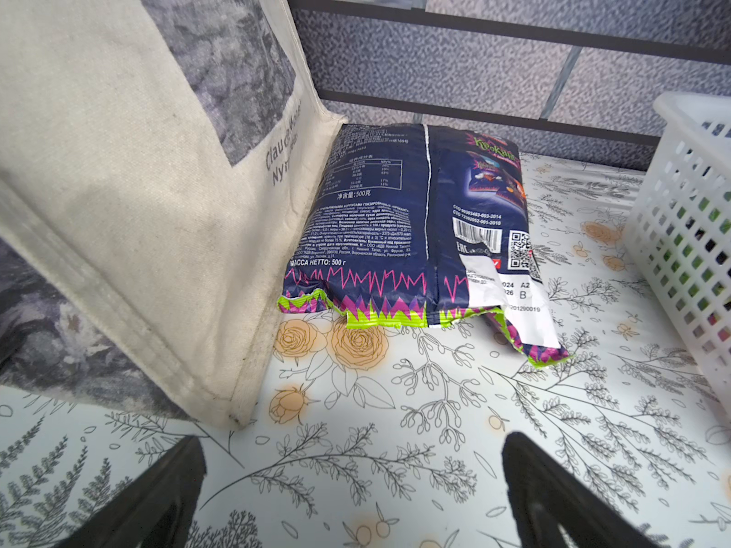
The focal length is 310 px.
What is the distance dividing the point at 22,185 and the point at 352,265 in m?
0.142

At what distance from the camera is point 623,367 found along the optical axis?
8.37 inches

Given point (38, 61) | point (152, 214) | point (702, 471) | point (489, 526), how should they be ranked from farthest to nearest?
point (702, 471) > point (489, 526) > point (152, 214) > point (38, 61)

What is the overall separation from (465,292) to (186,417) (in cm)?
16.5

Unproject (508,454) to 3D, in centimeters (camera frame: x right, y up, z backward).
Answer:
(4.0, -4.8, -9.0)

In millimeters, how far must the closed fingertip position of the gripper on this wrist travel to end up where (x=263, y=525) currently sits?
82

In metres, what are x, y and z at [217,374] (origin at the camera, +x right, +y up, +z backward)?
(-0.078, -0.049, -0.157)

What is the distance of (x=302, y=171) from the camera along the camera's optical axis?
0.928ft

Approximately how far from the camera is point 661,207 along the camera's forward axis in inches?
9.46

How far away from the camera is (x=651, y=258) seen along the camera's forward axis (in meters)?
0.254

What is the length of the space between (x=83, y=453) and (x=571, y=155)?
519mm

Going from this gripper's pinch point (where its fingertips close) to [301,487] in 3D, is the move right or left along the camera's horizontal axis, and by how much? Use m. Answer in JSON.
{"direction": "left", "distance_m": 0.026}

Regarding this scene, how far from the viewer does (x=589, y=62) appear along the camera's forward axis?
0.337 meters

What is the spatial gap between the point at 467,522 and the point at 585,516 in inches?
4.17

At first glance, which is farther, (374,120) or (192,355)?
(374,120)

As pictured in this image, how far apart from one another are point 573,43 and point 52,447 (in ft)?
1.668

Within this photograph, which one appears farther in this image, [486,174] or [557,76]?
[557,76]

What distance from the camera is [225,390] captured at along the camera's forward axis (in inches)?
6.25

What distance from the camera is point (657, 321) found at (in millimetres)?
241

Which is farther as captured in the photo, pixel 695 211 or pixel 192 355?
pixel 695 211

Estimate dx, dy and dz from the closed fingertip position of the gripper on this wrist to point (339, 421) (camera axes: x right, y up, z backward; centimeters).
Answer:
(-0.9, -2.6, -7.4)

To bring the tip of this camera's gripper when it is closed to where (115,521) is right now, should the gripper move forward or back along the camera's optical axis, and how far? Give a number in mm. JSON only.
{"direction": "back", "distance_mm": 35}

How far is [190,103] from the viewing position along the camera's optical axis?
139 mm

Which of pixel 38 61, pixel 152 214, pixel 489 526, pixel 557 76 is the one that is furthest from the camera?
pixel 557 76

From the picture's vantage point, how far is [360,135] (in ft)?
0.897

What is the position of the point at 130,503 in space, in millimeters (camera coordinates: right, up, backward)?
(-51, -47, -64)

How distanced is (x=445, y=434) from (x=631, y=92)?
0.409m
